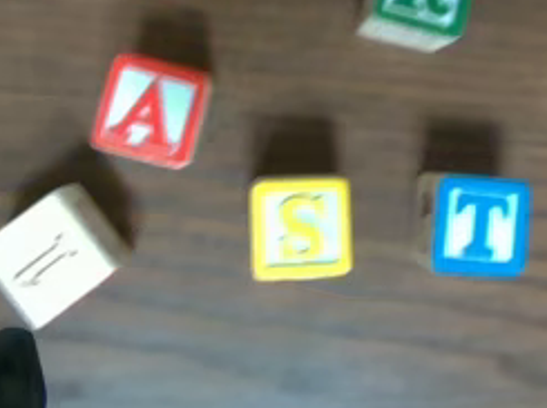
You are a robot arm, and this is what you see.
Work out how far the yellow-faced cube near (298, 204) is from the camera's viewpoint.
224 millimeters
What's the yellow-faced cube near (298, 204)'s width?
30 millimeters
